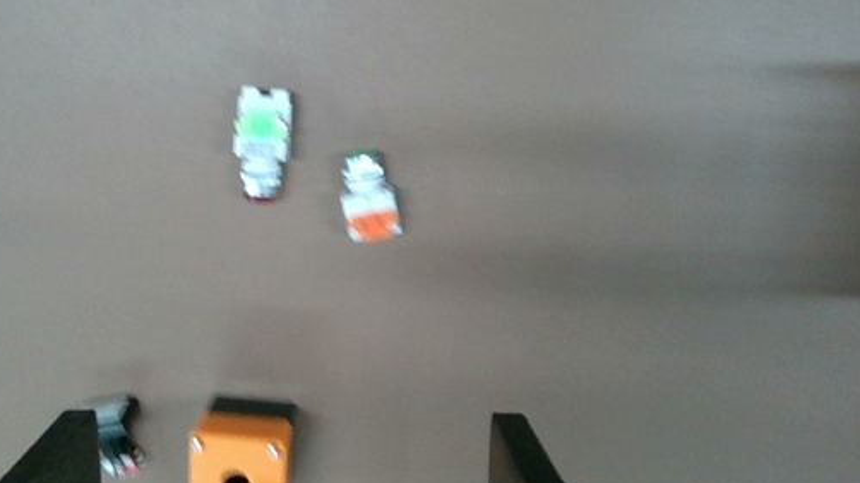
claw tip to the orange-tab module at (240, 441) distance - 353 millimeters
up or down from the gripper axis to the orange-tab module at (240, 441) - down
